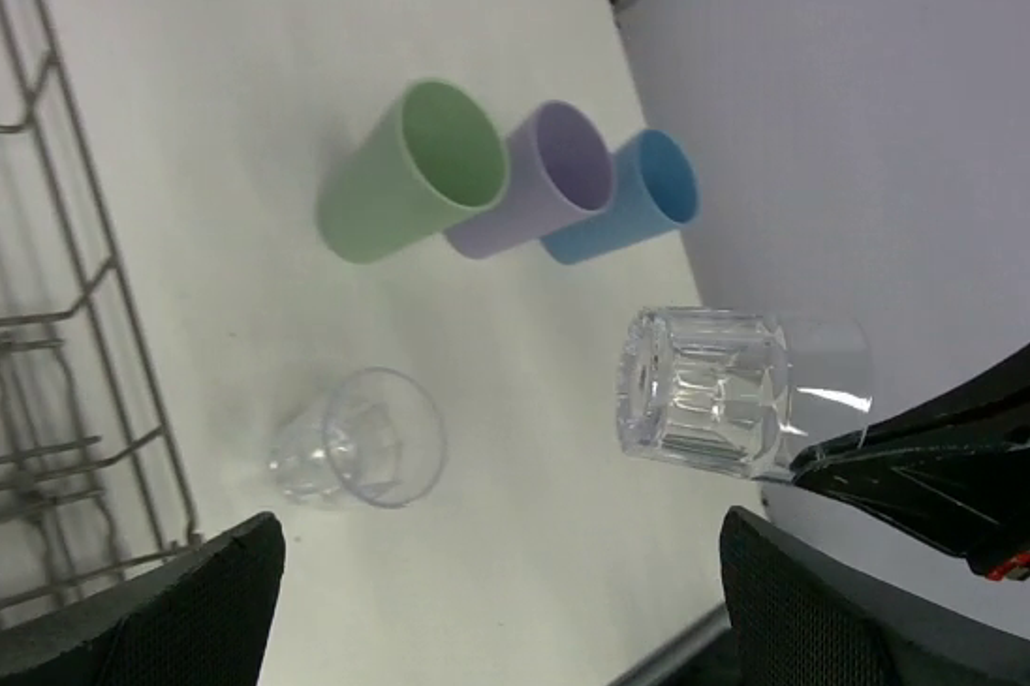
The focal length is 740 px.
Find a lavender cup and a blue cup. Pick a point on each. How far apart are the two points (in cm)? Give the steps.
Lavender cup: at (574, 175), depth ≈ 57.6 cm
Blue cup: at (653, 209), depth ≈ 59.2 cm
Gap in the image plane ≈ 6.9 cm
Depth gap = 59.2 − 57.6 = 1.6 cm
Total distance = √(gap in the image plane² + depth gap²) = √(6.9² + 1.6²) = 7.1 cm
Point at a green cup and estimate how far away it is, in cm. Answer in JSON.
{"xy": [431, 194], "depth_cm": 43.6}
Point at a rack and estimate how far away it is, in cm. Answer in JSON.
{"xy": [38, 482], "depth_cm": 38.0}
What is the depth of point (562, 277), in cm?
69.3
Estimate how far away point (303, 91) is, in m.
0.541
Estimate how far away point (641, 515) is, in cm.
70.1
